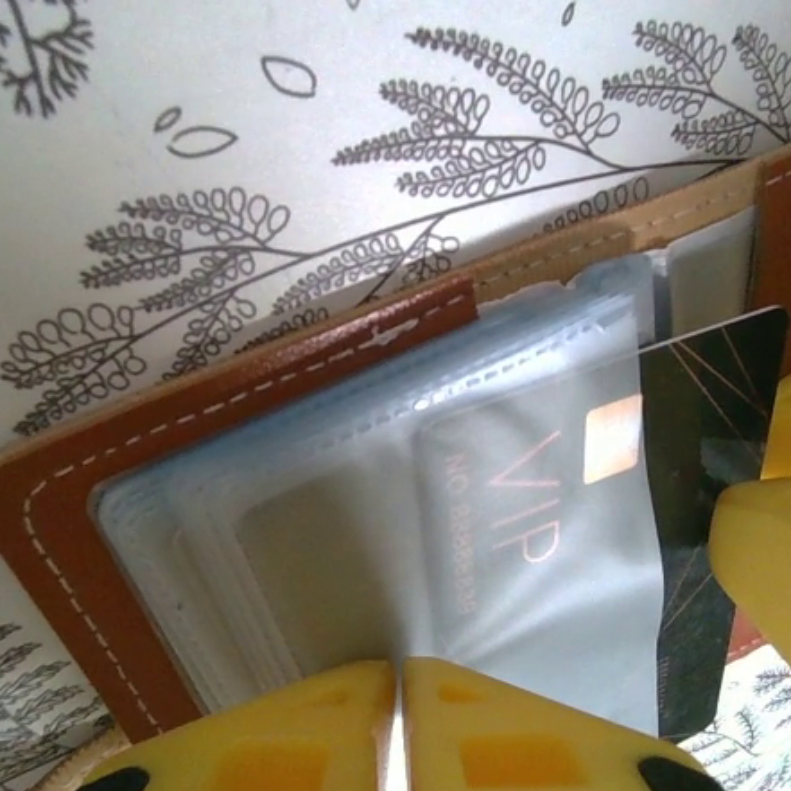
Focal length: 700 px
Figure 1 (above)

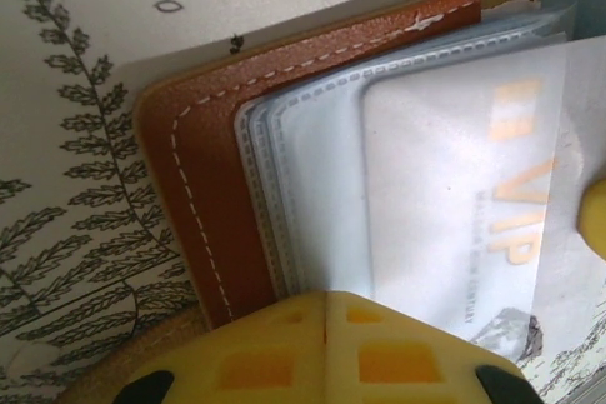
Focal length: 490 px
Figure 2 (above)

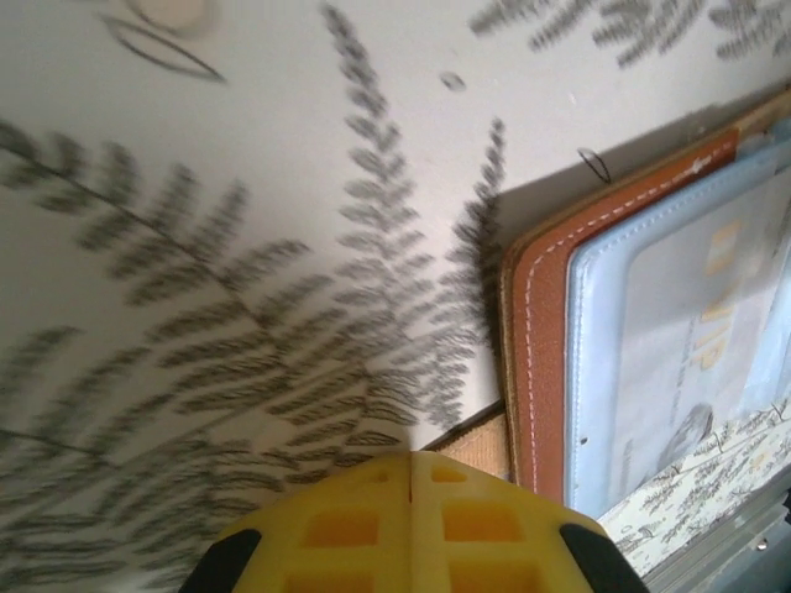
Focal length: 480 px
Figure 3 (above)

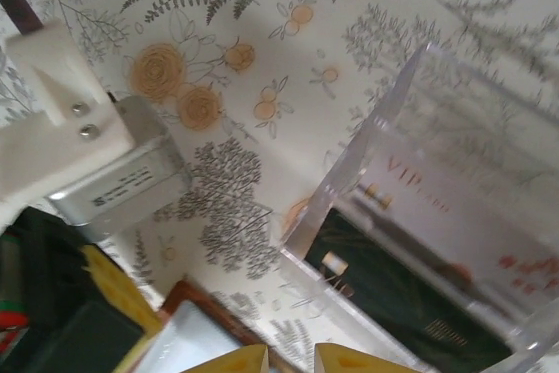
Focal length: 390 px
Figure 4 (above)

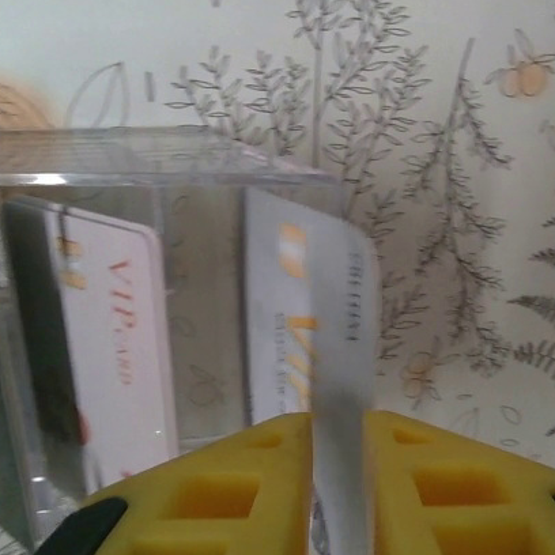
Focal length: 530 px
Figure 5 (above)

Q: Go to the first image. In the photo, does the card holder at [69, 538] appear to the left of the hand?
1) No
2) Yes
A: 2
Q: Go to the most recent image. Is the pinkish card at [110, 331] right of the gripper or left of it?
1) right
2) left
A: 2
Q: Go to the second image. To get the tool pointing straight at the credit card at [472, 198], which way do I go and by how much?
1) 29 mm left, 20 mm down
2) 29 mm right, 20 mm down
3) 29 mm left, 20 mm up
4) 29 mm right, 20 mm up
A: 4
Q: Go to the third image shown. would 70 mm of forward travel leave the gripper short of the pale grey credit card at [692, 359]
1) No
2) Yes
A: 1
